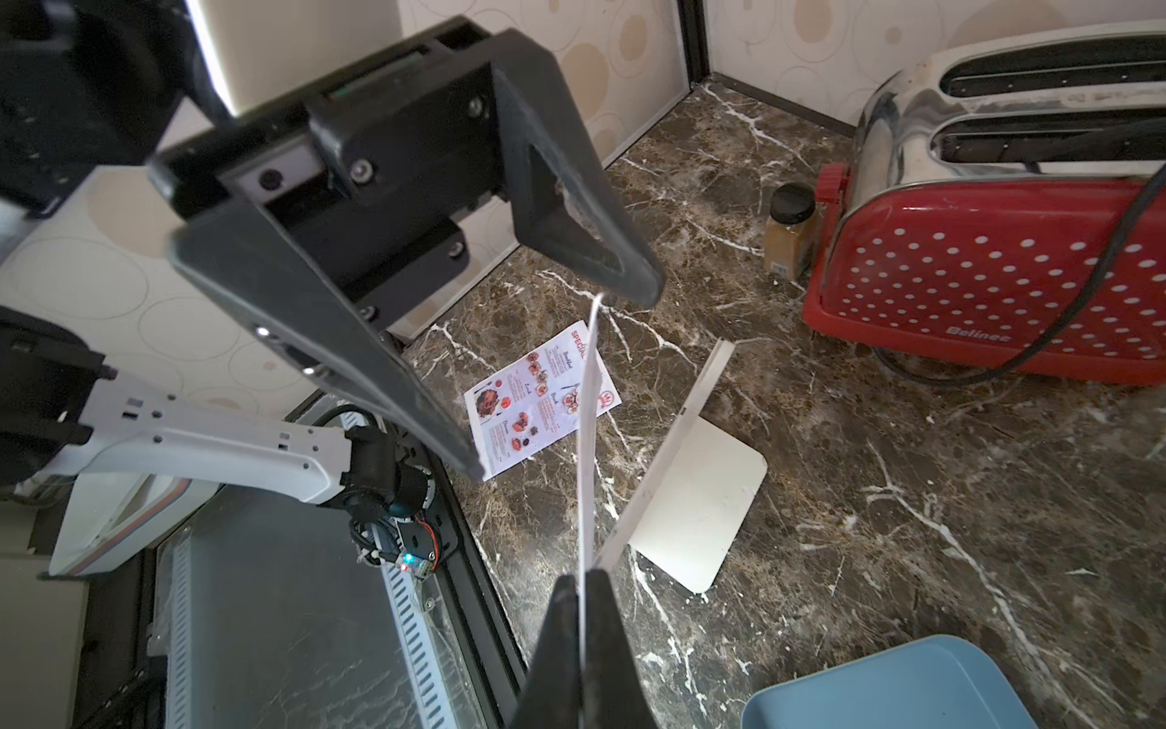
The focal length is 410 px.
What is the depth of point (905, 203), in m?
0.301
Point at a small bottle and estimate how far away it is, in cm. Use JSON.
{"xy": [791, 229], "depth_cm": 43.2}
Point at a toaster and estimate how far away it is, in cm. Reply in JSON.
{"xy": [965, 236], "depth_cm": 29.2}
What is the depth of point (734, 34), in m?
0.658
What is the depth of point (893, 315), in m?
0.385
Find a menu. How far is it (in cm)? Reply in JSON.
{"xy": [524, 403], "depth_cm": 57.0}
